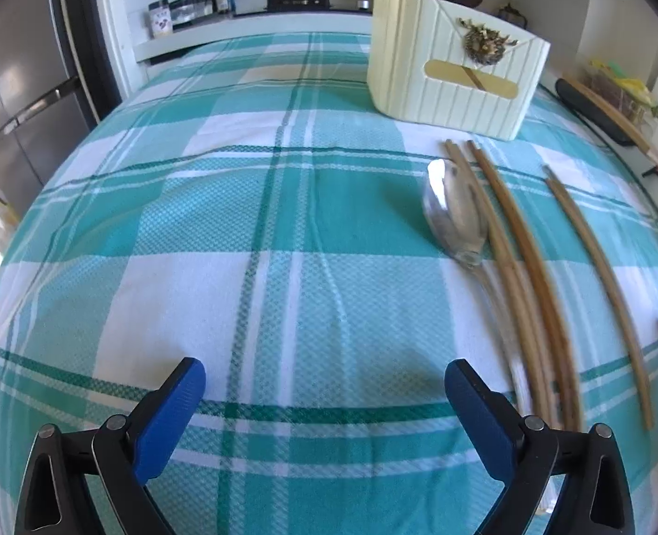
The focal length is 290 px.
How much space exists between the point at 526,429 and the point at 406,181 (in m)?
0.162

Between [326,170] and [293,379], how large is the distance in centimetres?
13.4

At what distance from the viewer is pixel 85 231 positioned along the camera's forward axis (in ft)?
0.500

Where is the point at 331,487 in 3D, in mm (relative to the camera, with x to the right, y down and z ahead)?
(1, 82, 85)

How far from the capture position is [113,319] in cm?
11.8

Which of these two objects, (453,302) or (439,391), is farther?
(453,302)

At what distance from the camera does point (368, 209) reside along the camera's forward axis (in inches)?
6.52

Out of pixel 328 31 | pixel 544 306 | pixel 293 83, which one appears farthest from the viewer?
pixel 328 31

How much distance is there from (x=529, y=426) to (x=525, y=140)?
32.3 centimetres

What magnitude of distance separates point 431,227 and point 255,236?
0.318ft

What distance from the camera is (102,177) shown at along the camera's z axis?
0.189 meters

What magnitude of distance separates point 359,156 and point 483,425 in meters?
0.182

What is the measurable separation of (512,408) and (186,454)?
0.121 meters

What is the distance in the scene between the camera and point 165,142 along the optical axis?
0.212 meters

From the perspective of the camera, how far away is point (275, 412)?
0.332 ft

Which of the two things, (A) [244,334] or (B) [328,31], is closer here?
(A) [244,334]

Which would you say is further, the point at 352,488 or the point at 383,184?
the point at 383,184

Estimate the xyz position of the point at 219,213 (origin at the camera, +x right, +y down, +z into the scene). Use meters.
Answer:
(-0.065, -0.033, 0.161)

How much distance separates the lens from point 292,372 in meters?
0.112

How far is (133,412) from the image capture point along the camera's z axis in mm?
66

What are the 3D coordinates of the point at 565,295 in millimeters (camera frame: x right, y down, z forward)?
(149, 15, 135)

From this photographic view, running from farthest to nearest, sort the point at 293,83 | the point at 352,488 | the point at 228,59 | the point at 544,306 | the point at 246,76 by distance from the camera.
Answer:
the point at 228,59 > the point at 246,76 > the point at 293,83 > the point at 544,306 > the point at 352,488

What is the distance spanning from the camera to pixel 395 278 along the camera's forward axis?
14.0cm
